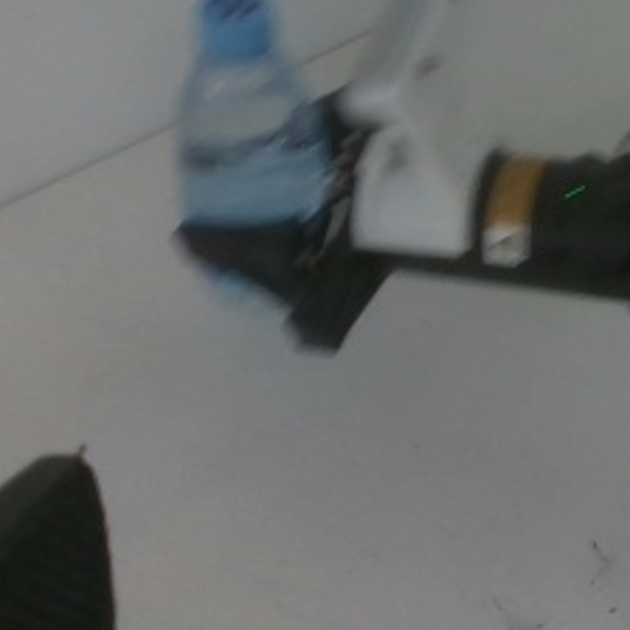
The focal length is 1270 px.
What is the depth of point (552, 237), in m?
0.504
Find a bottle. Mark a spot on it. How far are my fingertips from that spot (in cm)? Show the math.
Where the fingertips would meet: at (499, 539), depth ~ 11.9 cm
Bottle: at (251, 125), depth ~ 54.7 cm
Forward = object depth - fingertip depth = 54.7 - 11.9 = 42.8 cm
Right of the fingertips ~ -9.2 cm
Down from the fingertips ~ -6.6 cm
Total distance = sqrt(forward**2 + right**2 + down**2) = sqrt(42.8**2 + (-9.2)**2 + (-6.6)**2) = 44.3 cm
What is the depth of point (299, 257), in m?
0.558
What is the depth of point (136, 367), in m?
0.642
